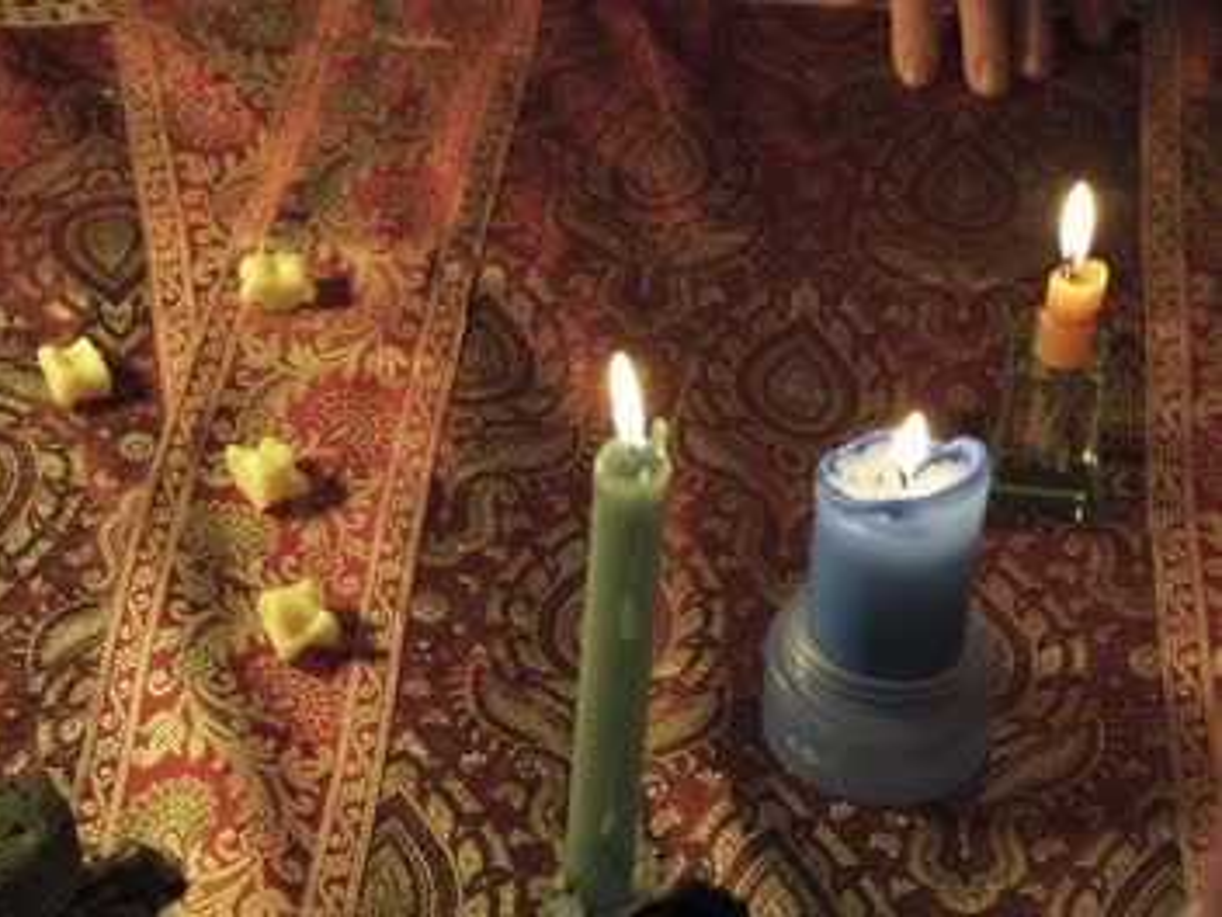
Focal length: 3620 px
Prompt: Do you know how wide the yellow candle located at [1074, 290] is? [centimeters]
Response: ~1.6 cm

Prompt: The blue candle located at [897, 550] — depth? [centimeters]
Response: ~95.6 cm

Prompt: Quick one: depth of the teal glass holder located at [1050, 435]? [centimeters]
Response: ~108.3 cm

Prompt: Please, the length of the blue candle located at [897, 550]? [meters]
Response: ~0.070 m

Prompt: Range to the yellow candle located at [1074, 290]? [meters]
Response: ~1.036 m

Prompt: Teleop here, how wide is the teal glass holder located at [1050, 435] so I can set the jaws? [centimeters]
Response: ~2.9 cm

